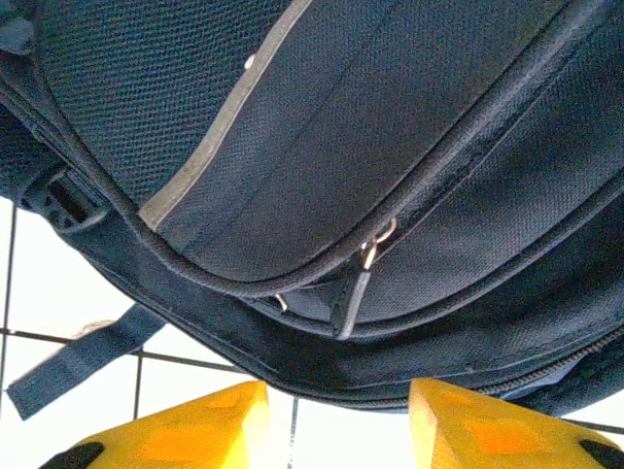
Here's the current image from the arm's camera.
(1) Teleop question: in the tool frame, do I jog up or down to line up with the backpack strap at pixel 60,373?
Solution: down
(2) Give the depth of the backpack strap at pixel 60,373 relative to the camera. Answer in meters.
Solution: 0.249
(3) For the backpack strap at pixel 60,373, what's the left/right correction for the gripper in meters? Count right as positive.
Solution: -0.169
